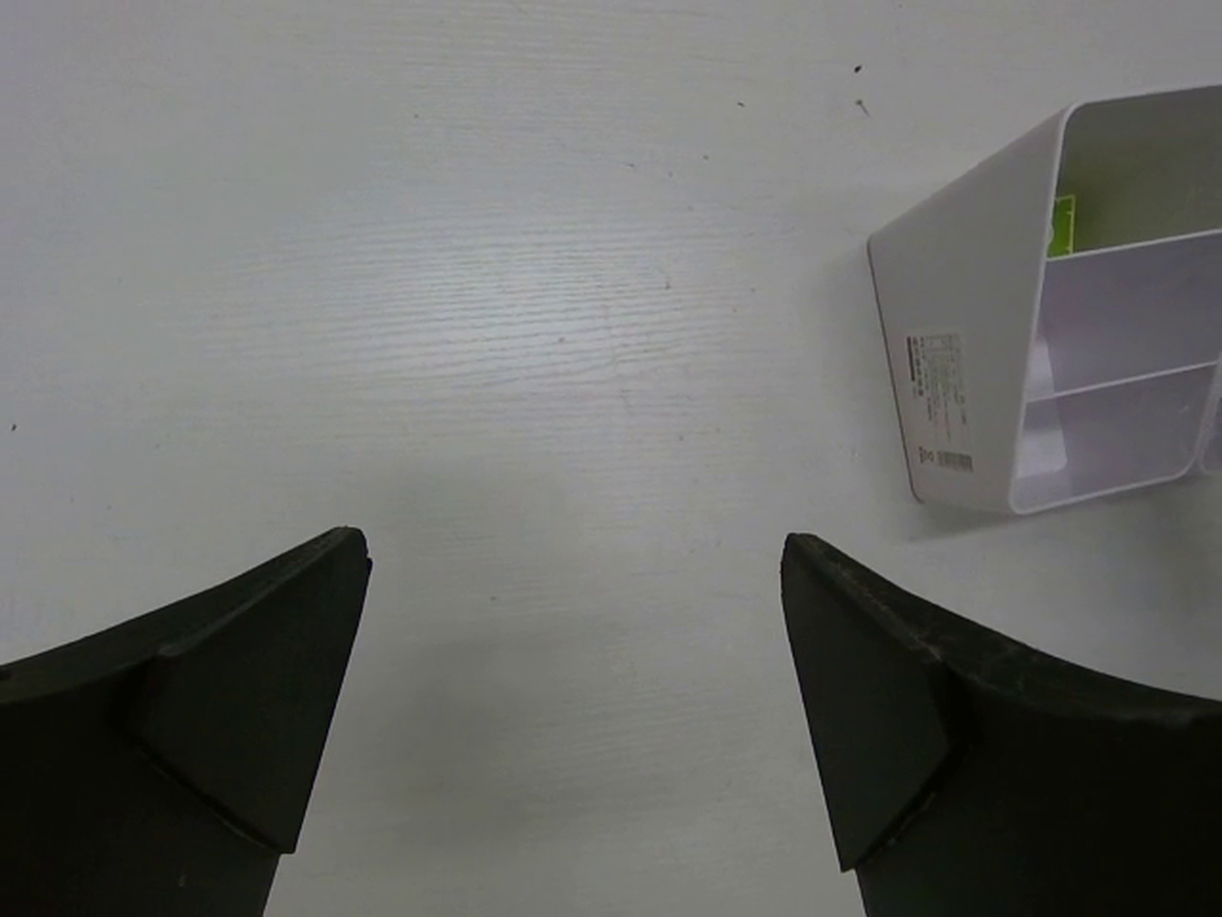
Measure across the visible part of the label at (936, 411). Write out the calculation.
Real span ≈ 6.3 cm
Endpoints: (930, 332), (942, 469)
Apparent span = √((942 - 930)² + (469 - 332)²) = 138 px
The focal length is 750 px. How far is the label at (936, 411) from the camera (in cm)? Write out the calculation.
Distance = focal length · real span / apparent span = 750 · 6.3 / 138 = 34.2 cm
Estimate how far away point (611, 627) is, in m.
0.358
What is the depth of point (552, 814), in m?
0.353
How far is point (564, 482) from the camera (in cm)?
35.5
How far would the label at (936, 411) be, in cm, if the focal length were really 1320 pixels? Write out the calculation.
Distance = focal length · real span / apparent span = 1320 · 6.3 / 138 = 60.3 cm
